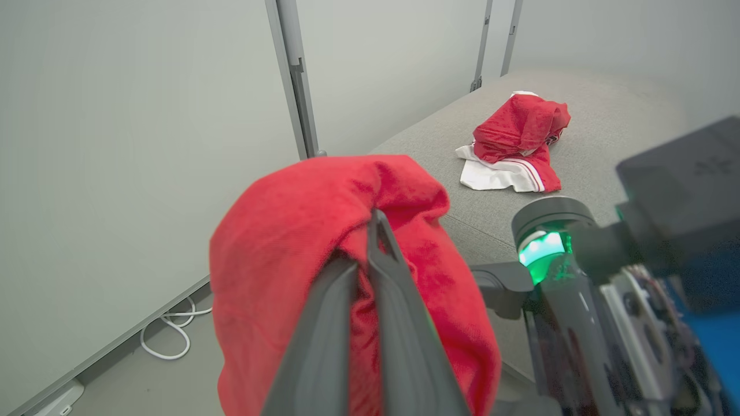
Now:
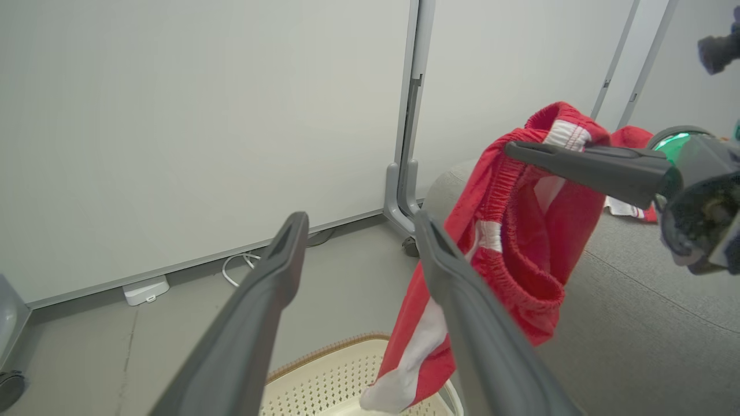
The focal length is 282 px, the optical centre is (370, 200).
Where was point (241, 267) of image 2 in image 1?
[162, 331]
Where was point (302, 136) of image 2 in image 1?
[177, 170]
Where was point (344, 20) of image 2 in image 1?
[178, 17]
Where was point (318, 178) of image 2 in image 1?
[217, 208]
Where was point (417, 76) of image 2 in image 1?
[296, 61]
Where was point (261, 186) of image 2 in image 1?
[148, 243]
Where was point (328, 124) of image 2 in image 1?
[205, 147]
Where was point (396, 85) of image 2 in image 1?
[274, 78]
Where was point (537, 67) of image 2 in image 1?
[420, 20]
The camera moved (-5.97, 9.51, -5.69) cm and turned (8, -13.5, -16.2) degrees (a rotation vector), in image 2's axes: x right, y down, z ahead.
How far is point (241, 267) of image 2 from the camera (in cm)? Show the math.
In image 1: (162, 331)
Lens distortion: too large to triangulate
Depth by eye ≈ 78.7 cm
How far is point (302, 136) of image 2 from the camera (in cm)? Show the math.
In image 1: (177, 170)
Lens distortion: small
Without the rotation = (177, 170) rotated by (-8, 13.5, 16.2) degrees = (272, 173)
Shift in y = 173 - 136 = 37 px
Pixels from centre = 173 - 200 = -27 px
Depth = (focal length · move down - pixels from centre · move ahead) / shift = (282 · 9.51 - (-27) · (-5.69)) / 37 = (2681.82 - 153.63) / 37 = 2528.19 / 37 = 68.3 cm
